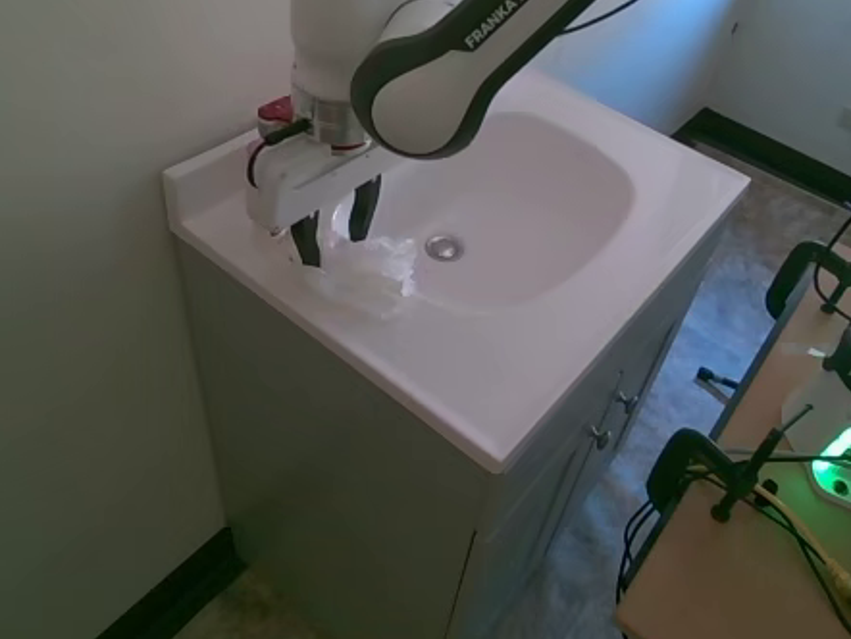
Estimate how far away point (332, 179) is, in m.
0.730
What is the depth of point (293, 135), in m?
0.672
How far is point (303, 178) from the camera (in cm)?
69.8
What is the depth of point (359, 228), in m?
0.839
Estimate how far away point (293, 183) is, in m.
0.691
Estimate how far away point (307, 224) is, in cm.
74.8
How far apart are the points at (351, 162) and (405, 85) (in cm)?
21.1
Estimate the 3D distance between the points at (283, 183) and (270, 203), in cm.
2.1
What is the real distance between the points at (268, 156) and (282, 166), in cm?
1.4
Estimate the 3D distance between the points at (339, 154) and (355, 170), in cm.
3.3
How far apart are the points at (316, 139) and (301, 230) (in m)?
0.110
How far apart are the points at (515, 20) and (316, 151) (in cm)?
25.0
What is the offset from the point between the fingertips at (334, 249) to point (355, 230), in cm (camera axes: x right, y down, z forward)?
2.1, -2.1, 1.3
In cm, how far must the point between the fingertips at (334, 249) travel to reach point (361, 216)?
4.7
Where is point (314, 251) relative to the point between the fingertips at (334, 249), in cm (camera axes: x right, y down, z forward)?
-1.1, 0.2, -4.8
